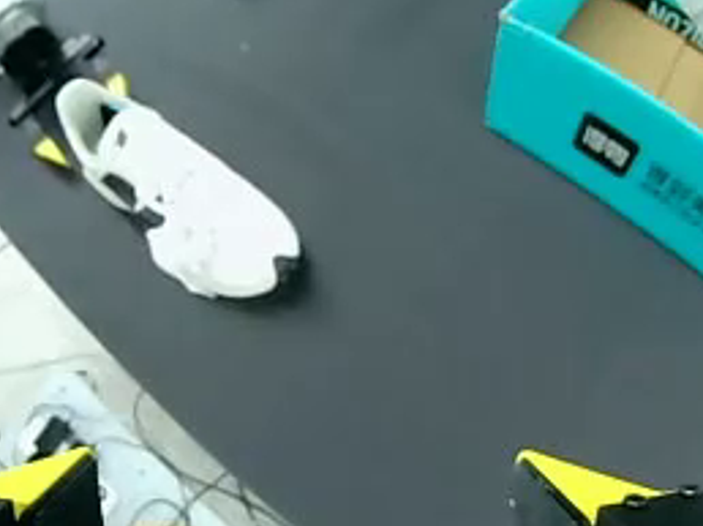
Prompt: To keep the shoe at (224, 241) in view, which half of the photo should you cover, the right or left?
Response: Right.

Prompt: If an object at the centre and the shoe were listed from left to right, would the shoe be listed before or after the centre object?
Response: Before.

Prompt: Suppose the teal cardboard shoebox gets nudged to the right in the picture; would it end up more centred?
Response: No.

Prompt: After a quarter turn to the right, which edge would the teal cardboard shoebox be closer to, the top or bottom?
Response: Bottom.

